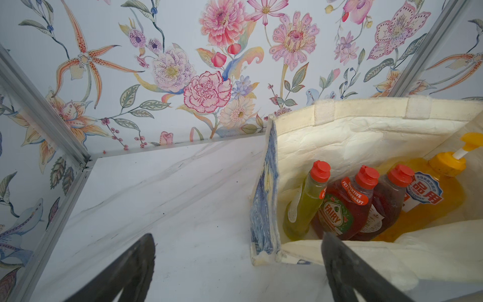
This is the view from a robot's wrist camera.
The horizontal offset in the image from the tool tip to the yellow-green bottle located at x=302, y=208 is 0.118 m to the right.
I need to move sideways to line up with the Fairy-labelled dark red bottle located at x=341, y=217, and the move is 0.193 m to the right.
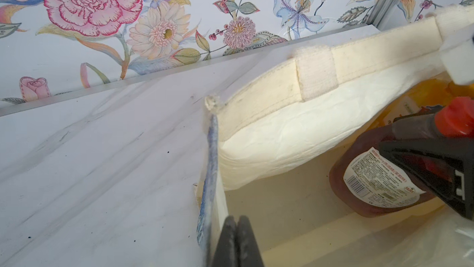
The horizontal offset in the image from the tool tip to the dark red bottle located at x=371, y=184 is 0.157 m to the right.
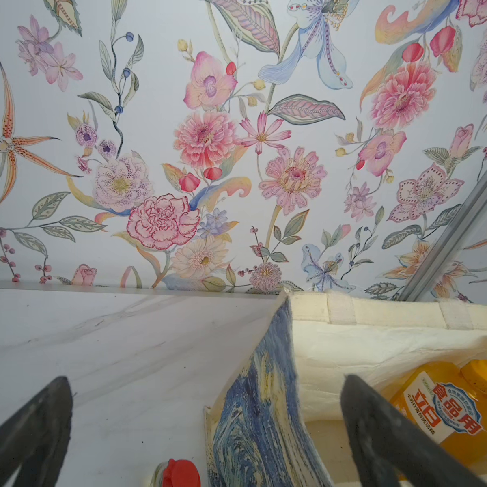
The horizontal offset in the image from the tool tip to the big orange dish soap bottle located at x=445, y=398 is 0.295 m to the right.
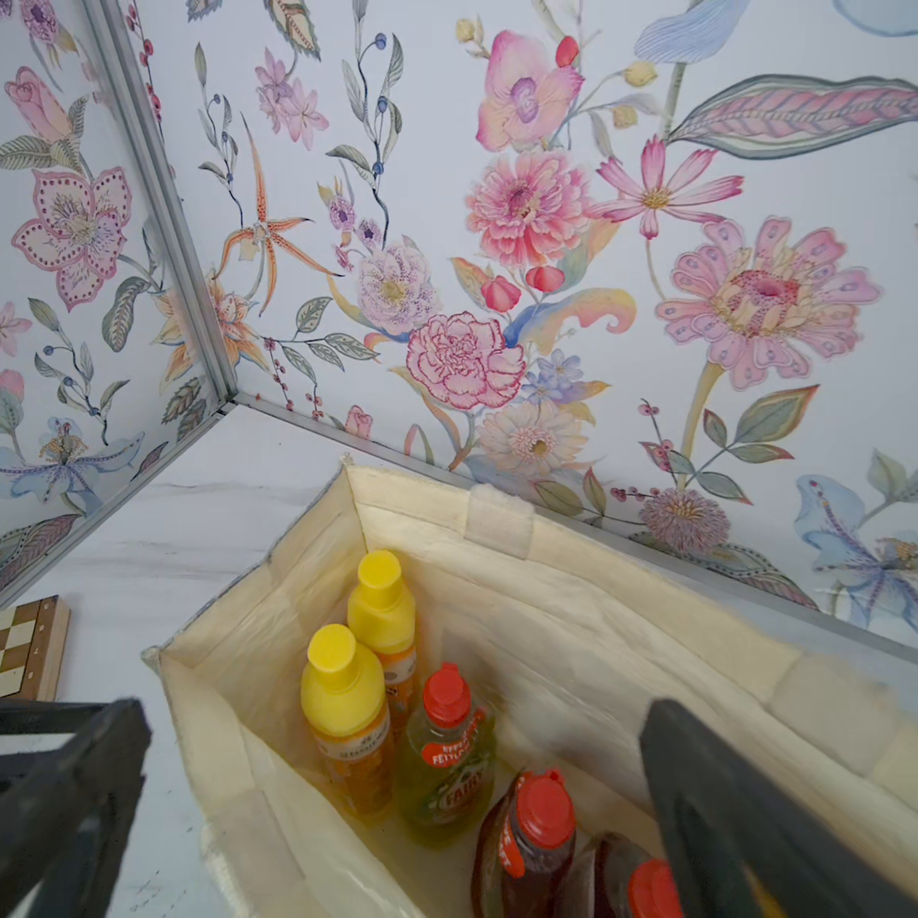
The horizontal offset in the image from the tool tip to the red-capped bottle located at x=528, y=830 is 0.070 m to the right.
